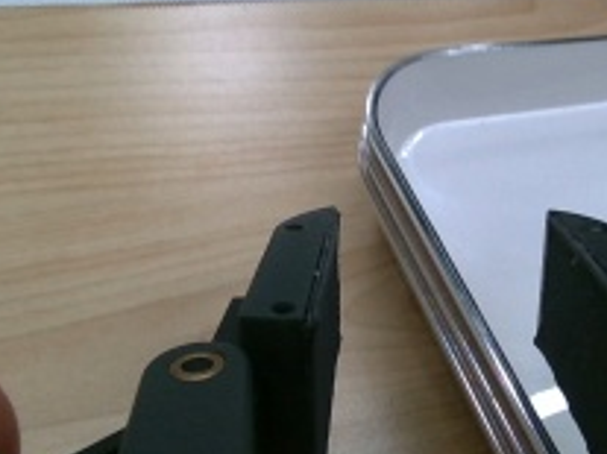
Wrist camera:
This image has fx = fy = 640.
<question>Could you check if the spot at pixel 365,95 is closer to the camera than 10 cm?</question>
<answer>No.</answer>
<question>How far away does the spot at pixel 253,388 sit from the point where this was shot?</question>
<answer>Estimated at 6.6 cm.</answer>
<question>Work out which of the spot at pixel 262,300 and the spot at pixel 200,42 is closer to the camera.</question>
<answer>The spot at pixel 262,300 sits closer.</answer>
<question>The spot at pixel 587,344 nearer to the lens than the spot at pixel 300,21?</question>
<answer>Yes.</answer>
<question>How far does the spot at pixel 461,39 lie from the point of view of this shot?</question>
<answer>Roughly 22.1 cm from the viewpoint.</answer>
